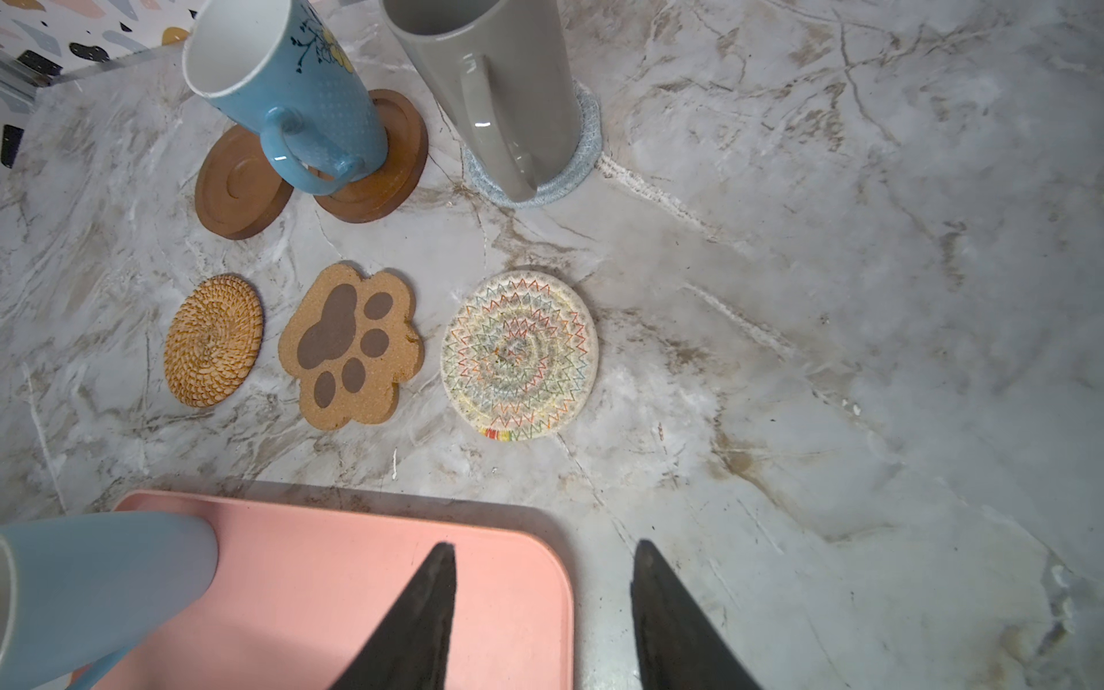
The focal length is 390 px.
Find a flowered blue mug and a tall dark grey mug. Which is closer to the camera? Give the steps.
Flowered blue mug: at (266, 61), depth ~ 20.9 cm
Tall dark grey mug: at (485, 49), depth ~ 17.0 cm
Compare the depths: 17.0 < 20.9
Closer to the camera: tall dark grey mug
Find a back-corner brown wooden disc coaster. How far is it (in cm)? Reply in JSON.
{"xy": [243, 195], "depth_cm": 35.0}
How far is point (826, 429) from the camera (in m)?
0.202
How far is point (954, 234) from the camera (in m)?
0.204
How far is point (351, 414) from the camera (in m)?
0.275
